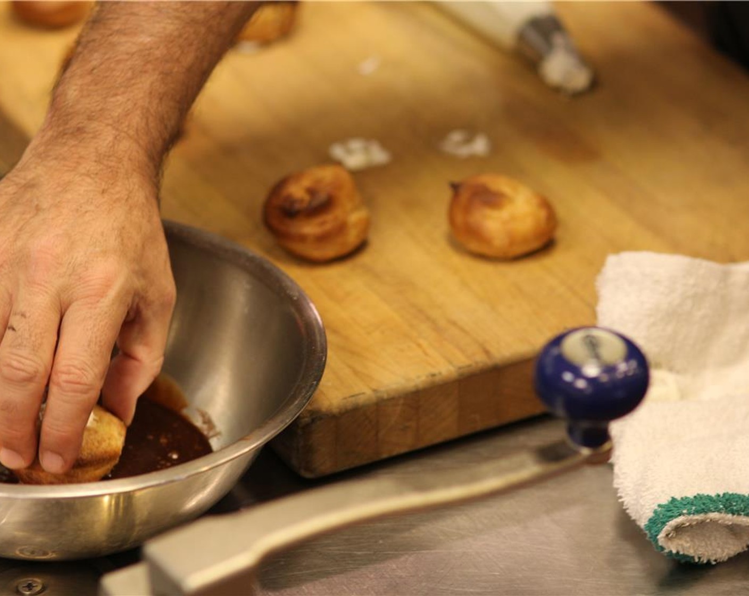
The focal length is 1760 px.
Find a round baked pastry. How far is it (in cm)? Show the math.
Location: (89, 455)
Edge pixels: (25, 483), (125, 427)
Apparent span = √((125 − 25)² + (483 − 427)²) = 115 px
Actual span ≈ 4.7 cm
Depth = focal length × actual span ÷ apparent span = 1760 × 4.7 ÷ 115 = 71.9 cm
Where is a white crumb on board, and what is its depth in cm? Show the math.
Location: (359, 154)
Edge pixels: (328, 151), (389, 155)
Apparent span = √((389 − 328)² + (155 − 151)²) = 61 px
Actual span ≈ 3.5 cm
Depth = focal length × actual span ÷ apparent span = 1760 × 3.5 ÷ 61 = 101.0 cm
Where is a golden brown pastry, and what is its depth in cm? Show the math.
Location: (499, 216)
Edge pixels: (450, 204), (555, 230)
Apparent span = √((555 − 450)² + (230 − 204)²) = 108 px
Actual span ≈ 5.5 cm
Depth = focal length × actual span ÷ apparent span = 1760 × 5.5 ÷ 108 = 89.6 cm
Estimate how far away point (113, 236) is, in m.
0.723
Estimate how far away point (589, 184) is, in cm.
96.6
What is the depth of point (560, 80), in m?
1.051
